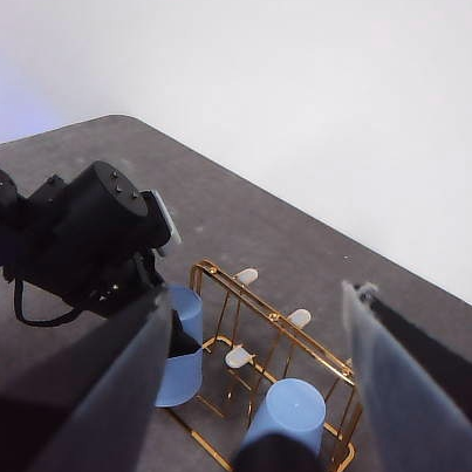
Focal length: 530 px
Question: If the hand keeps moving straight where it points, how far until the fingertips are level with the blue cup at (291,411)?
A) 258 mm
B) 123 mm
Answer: A

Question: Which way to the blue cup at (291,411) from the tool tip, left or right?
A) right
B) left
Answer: A

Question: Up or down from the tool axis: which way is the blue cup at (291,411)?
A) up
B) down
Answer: B

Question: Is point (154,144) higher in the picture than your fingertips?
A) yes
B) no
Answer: A

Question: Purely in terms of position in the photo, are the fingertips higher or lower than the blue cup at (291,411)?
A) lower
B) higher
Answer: B

